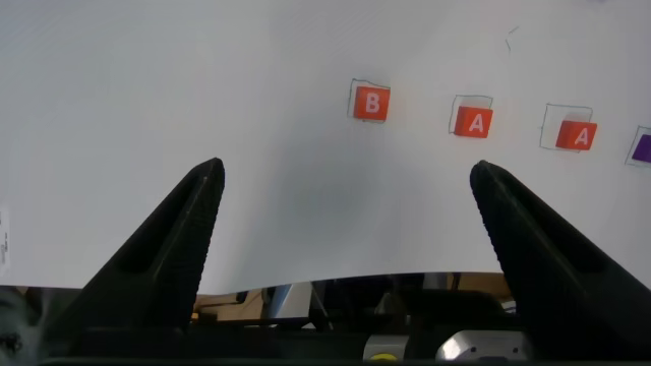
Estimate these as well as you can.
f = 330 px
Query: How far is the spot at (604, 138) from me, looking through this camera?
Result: 369 mm
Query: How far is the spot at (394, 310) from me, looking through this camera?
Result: 493 mm
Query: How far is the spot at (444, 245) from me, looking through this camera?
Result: 380 mm
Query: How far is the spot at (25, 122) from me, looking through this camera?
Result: 288 mm
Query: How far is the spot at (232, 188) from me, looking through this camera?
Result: 330 mm
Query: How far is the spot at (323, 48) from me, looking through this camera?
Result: 304 mm
